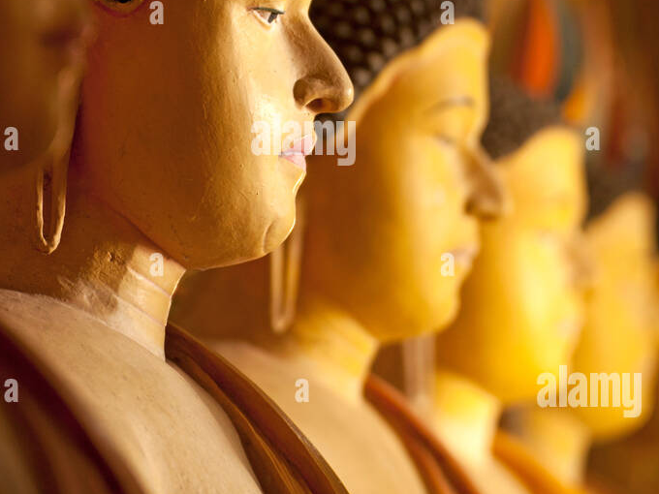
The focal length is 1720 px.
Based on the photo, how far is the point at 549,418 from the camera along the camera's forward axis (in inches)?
131

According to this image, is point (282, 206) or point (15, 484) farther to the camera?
point (282, 206)

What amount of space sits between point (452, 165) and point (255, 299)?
30cm

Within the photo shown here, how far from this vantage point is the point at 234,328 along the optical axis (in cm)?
202

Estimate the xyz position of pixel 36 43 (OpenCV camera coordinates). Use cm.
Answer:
(-20, -14, 116)

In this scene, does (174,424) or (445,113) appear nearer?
(174,424)

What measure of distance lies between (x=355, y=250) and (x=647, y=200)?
2.12 meters

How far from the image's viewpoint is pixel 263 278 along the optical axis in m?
2.01

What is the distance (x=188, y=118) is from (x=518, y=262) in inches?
43.9

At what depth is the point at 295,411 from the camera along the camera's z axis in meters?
1.93

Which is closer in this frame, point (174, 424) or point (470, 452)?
point (174, 424)

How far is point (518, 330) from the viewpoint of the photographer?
2516 millimetres

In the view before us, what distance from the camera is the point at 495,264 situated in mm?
2507

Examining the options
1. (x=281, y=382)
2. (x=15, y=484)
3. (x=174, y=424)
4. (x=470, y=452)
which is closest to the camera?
(x=15, y=484)

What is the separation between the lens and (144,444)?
1374 millimetres

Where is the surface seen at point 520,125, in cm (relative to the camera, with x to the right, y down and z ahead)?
(30, -19, 266)

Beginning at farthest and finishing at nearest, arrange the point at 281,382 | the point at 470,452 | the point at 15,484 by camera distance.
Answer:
the point at 470,452
the point at 281,382
the point at 15,484

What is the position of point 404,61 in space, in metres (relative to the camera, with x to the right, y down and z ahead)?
(0.09, -0.23, 2.10)

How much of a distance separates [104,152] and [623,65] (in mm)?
4031

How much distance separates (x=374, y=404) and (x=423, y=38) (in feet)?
1.56

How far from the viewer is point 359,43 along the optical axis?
206 cm

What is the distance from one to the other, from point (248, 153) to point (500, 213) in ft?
2.26

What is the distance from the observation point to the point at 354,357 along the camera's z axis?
212cm
